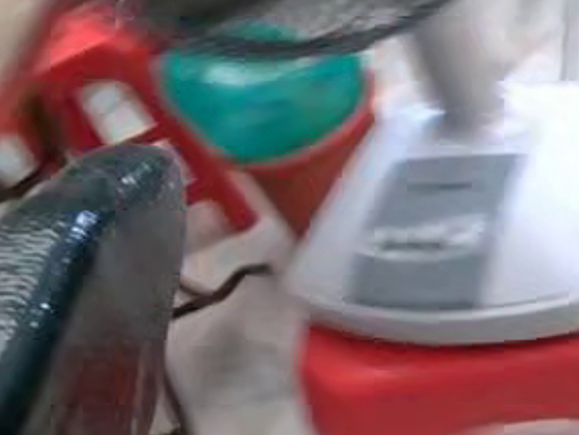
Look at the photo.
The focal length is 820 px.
Measured in 3D, the distance from the point at (15, 221) to the point at (134, 175) is 1.5 cm.
A string stretched from the point at (539, 292) to the point at (422, 67) would measure 19.8 cm.
The point at (501, 371) and the point at (132, 409) sit about 50.0 cm from each other.
Of the point at (77, 355) and the point at (501, 371), the one farther from the camera is the point at (501, 371).
The depth at the point at (15, 221) is 7.4 cm.
From the lens, the point at (539, 292) is about 53.4 cm away.
